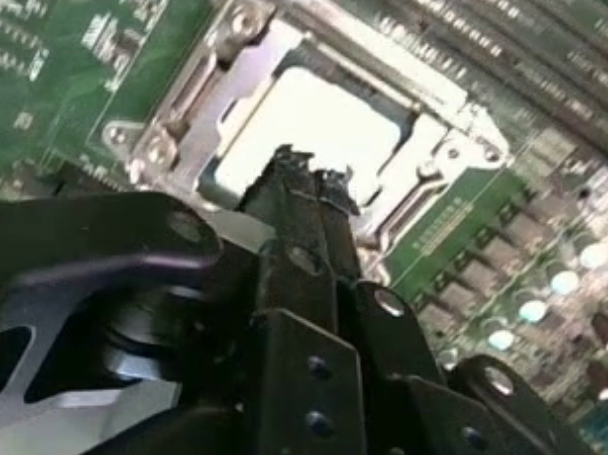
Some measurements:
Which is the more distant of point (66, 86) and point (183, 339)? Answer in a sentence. Seen from the camera, of point (66, 86) and point (183, 339) the further one is point (66, 86).
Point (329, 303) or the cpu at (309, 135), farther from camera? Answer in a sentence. In this photo, of point (329, 303) and the cpu at (309, 135), the more distant one is the cpu at (309, 135).
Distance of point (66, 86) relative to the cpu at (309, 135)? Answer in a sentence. As the crow flies, the cpu at (309, 135) to point (66, 86) is 7.0 centimetres.
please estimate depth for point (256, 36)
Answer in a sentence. In camera coordinates, point (256, 36) has a depth of 20.8 centimetres.
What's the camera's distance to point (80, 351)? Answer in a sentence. Along the camera's viewing axis, point (80, 351) is 10.3 centimetres out.
